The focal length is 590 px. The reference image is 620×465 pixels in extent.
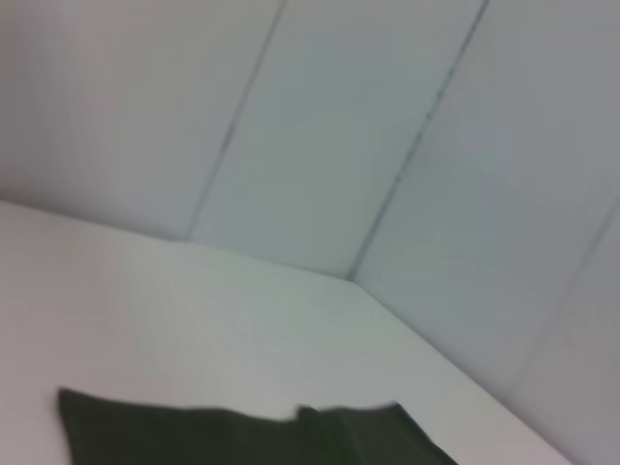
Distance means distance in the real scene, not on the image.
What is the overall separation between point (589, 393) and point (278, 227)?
0.54 meters

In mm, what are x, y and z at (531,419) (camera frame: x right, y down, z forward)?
(340, 275, 891)

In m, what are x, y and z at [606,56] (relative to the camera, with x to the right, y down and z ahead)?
(0.462, -0.275, 0.908)

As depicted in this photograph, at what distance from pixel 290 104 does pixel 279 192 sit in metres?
0.15

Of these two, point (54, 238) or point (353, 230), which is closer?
point (54, 238)

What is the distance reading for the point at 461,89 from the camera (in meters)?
1.08

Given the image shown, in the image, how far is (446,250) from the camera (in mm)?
1053

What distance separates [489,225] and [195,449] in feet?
2.27

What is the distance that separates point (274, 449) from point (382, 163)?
704mm

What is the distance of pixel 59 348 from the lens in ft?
1.71

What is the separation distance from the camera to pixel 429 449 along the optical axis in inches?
25.48

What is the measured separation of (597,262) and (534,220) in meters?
0.12

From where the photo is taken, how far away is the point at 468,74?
1077 millimetres

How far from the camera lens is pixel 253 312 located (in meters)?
0.80

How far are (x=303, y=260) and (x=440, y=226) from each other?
0.26m

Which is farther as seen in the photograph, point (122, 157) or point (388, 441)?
point (122, 157)

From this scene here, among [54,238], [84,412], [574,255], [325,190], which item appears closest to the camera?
[84,412]

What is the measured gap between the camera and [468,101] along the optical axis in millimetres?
1069

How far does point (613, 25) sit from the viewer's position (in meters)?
0.91

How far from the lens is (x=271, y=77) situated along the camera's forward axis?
35.52 inches

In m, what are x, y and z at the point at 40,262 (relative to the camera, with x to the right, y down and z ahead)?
(-0.291, 0.028, 0.659)

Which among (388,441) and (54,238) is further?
(54,238)

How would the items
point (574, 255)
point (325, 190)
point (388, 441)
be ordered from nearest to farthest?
point (388, 441) → point (574, 255) → point (325, 190)
